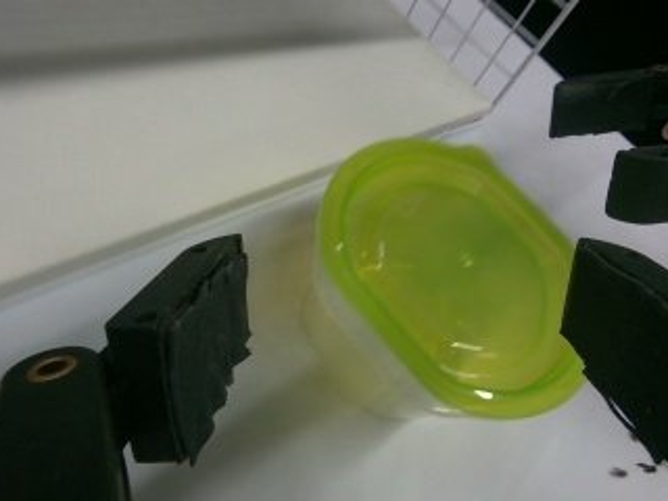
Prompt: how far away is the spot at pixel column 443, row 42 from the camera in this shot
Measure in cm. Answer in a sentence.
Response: Looking through the camera, the spot at pixel column 443, row 42 is about 37.8 cm away.

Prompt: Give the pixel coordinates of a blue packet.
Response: This photo doesn't show any blue packet.

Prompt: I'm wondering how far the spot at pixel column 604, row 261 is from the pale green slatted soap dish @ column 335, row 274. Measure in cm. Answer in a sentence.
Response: There isn't a pale green slatted soap dish in this view.

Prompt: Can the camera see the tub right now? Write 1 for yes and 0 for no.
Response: 1

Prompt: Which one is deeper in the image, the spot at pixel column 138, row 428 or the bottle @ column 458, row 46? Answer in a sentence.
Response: I can't tell, because I don't see any bottle.

